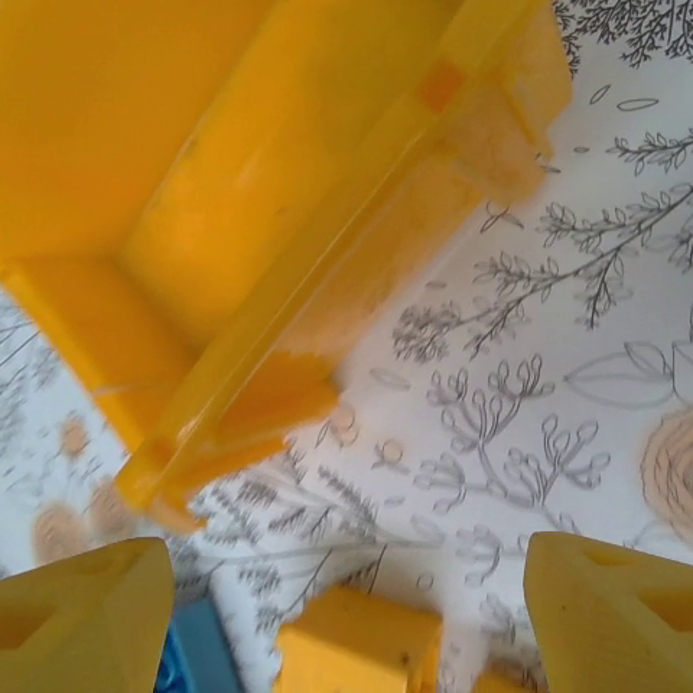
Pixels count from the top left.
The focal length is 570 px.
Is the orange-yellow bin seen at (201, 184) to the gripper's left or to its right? Left.
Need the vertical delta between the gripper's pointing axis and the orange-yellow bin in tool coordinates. Up 3.8 cm.
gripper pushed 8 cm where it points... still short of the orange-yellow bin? Yep.
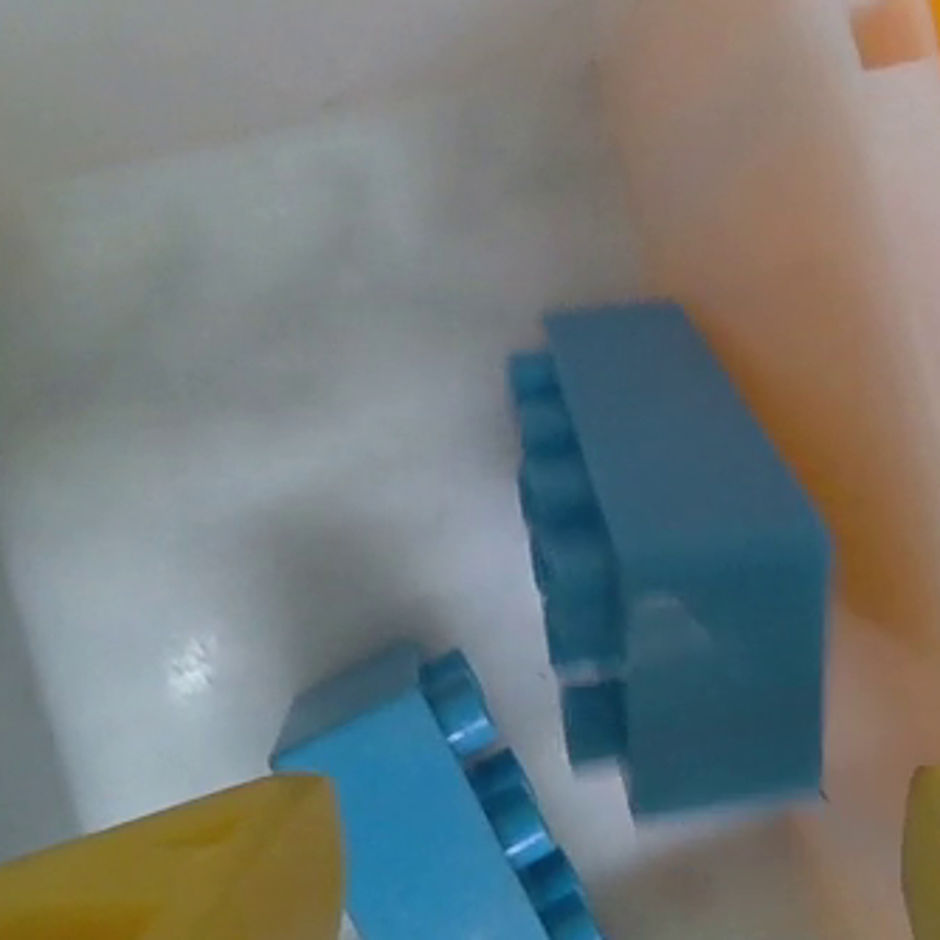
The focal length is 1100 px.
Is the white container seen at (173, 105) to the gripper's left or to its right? Left.
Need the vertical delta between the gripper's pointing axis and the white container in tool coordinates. Up 4.8 cm.
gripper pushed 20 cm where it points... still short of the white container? Nope.
